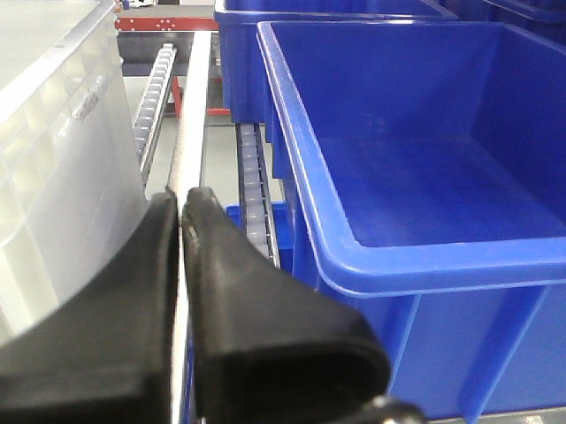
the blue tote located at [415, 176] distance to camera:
56.4 centimetres.
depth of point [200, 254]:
8.7 centimetres.
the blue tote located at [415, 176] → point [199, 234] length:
50.7 centimetres.
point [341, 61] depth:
58.1 centimetres.
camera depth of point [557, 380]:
27.2 centimetres.
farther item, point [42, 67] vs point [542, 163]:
Point [542, 163].
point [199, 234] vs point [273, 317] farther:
Point [199, 234].
